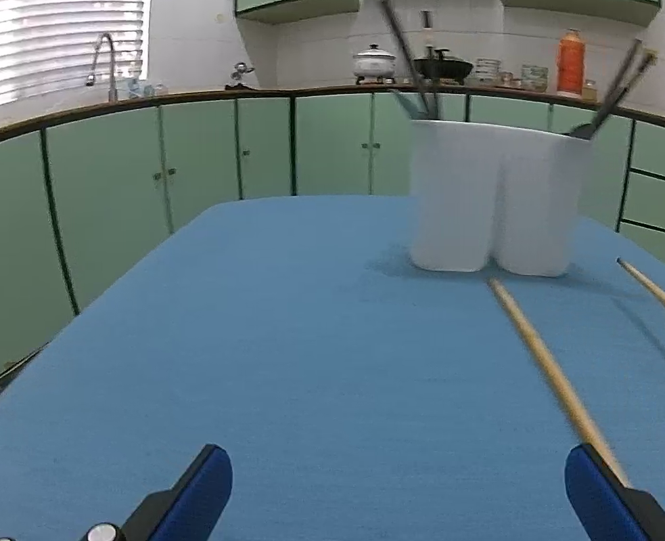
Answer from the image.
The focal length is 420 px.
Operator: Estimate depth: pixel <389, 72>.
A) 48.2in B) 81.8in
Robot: B
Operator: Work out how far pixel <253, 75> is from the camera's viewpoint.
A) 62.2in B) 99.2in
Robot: B
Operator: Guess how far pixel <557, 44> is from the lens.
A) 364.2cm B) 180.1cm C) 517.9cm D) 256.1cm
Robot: B
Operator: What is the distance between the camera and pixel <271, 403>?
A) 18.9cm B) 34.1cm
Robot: A
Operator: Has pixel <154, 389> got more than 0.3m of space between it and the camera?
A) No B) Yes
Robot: A
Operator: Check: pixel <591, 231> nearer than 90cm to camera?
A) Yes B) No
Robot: A
